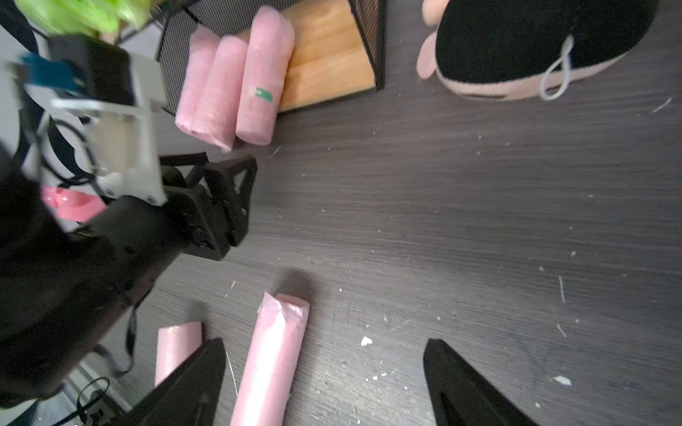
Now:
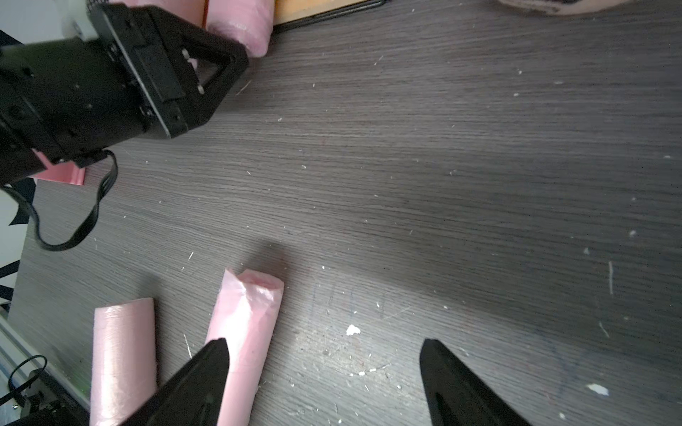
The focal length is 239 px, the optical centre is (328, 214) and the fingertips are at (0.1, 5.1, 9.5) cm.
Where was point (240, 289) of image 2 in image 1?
[277, 306]
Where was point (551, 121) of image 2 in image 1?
[505, 171]
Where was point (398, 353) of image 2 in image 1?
[403, 358]
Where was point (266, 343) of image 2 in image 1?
[296, 352]
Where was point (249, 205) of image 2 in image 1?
[280, 242]
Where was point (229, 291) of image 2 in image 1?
[268, 308]
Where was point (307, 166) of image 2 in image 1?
[325, 210]
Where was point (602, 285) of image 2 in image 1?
[556, 295]
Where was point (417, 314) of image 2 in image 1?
[417, 325]
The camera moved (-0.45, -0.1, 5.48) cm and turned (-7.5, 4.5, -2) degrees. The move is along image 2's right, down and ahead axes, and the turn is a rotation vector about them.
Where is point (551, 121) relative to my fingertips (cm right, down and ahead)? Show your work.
In image 1: (505, 171)
Lens distortion: small
Corrected for the turn = (505, 171) rotated by (7.5, -4.5, 2) degrees = (484, 147)
Shift in x = 484 - 551 = -67 px
Pixels from centre = 484 - 328 = 156 px
Depth = (focal length · move right - pixels from centre · move ahead) / shift = (239 · (-0.45) - 156 · 5.48) / (-67) = (-107.55 - 854.88) / (-67) = -962.43 / (-67) = 14.4 cm
Right of the camera ≈ 13.5 cm
Down from the camera ≈ -5.3 cm
Offset = (right, down, depth) - fingertips = (13.5, -5.3, 14.4) - (0.1, 5.1, 9.5) = (13.4, -10.4, 4.9) cm
Would the fingertips close on that exact spot? no
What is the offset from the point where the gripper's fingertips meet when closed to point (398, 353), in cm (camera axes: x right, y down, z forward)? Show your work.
In image 1: (403, 358)
Lens distortion: small
Corrected for the turn = (403, 358) rotated by (7.5, -4.5, 2) degrees = (375, 318)
Shift in y = 318 - 353 = -35 px
Pixels from centre = 318 - 214 = 104 px
Depth = (focal length · move down - pixels from centre · move ahead) / shift = (239 · (-0.1) - 104 · 5.48) / (-35) = (-23.9 - 569.92) / (-35) = -593.82 / (-35) = 17.0 cm
Right of the camera ≈ 5.0 cm
Down from the camera ≈ 9.2 cm
Offset = (right, down, depth) - fingertips = (5.0, 9.2, 17.0) - (0.1, 5.1, 9.5) = (4.9, 4.1, 7.5) cm
Would the fingertips close on that exact spot? no
